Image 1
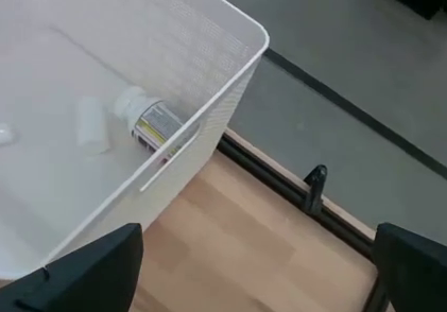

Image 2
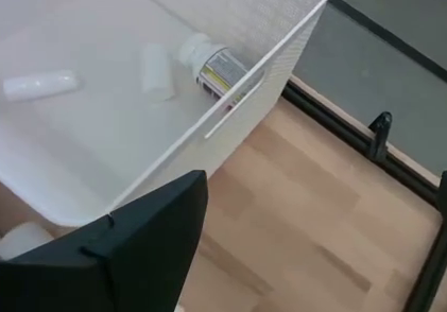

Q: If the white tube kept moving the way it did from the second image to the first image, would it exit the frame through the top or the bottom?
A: The bottom
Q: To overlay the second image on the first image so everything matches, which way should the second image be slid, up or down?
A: Down
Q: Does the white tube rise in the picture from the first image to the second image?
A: Yes
